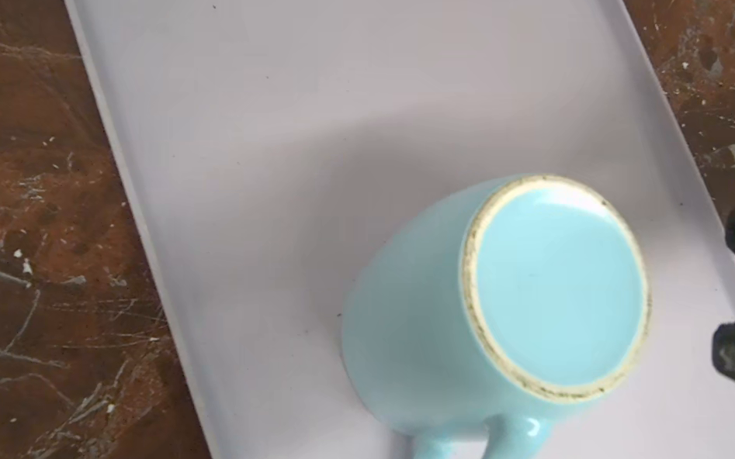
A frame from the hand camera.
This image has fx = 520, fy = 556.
### What is the depth value of the lilac tray at <343, 36>?
Approximately 0.258 m.

### I want the one farther from the camera, the spot at pixel <195, 357> or the light blue mug at <496, 311>.
The spot at pixel <195, 357>.

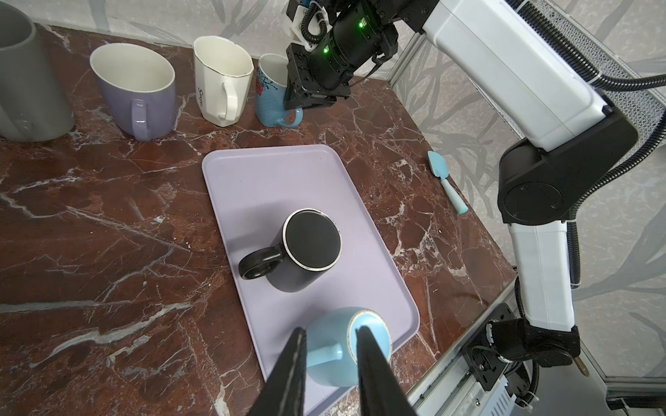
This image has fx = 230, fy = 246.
### What is the depth value of the cream mug at <221, 77>?
Approximately 0.337 m.

### I want the one farther from the camera, the spot at pixel <402, 227> or the blue floral mug at <269, 92>.
The spot at pixel <402, 227>.

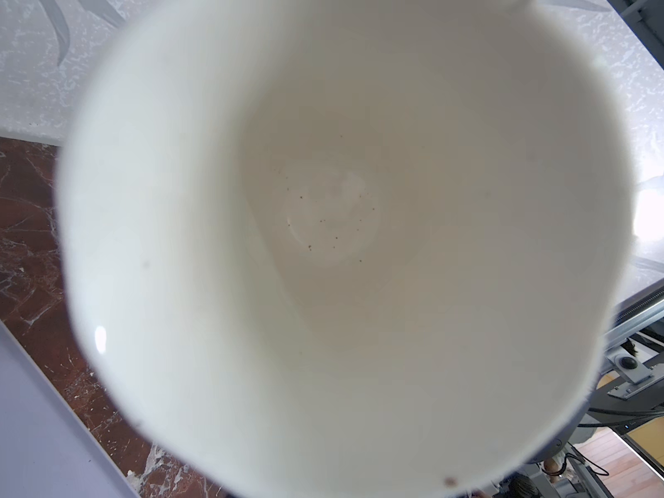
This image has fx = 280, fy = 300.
### What is the depth value of the spot at pixel <36, 322>?
Approximately 0.313 m.

### I want the one farther from the camera, the spot at pixel <50, 273> or the spot at pixel <92, 25>.
The spot at pixel <92, 25>.

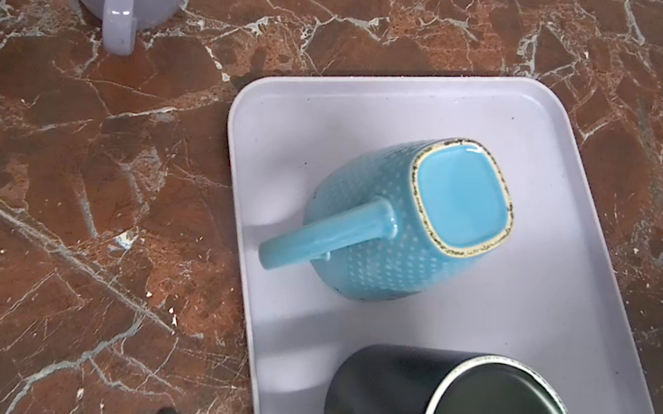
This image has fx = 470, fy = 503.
### What is the depth value of the spot at pixel <504, 68>?
Approximately 0.401 m.

### I want the one farther from the camera, the spot at pixel <442, 316> or the spot at pixel <596, 200>.
The spot at pixel <596, 200>.

